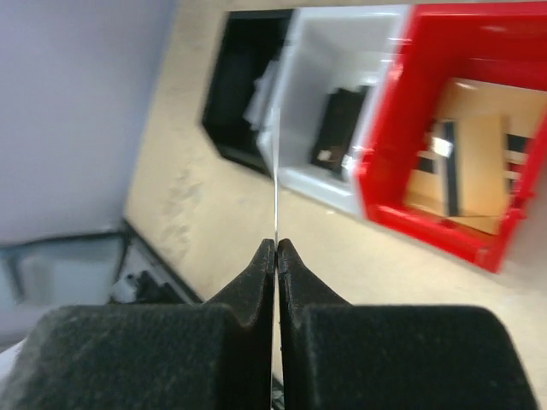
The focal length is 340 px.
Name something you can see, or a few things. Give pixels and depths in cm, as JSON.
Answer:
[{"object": "black card", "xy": [338, 128], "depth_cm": 37.6}]

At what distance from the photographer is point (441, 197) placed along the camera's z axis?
304mm

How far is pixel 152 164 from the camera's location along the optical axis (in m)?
0.661

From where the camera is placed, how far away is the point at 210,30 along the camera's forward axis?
0.554 m

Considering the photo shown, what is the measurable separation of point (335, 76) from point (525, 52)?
0.185m

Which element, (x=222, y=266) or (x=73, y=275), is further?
(x=73, y=275)

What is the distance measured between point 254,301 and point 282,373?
0.023 m

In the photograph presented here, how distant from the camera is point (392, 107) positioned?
270mm

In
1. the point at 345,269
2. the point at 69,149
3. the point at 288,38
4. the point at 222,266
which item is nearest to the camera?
the point at 288,38

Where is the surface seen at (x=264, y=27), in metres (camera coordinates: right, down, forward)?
(-0.017, -0.216, 0.396)

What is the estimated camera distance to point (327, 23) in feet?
1.061

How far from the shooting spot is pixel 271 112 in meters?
0.350

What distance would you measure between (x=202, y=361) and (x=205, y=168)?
53.5 centimetres

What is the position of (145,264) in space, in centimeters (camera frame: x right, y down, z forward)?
(-26.4, 10.8, 66.1)

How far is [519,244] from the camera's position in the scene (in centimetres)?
27.2

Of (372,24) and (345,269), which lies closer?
(372,24)

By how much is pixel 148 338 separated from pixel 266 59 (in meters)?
0.474

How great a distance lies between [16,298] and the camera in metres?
0.705
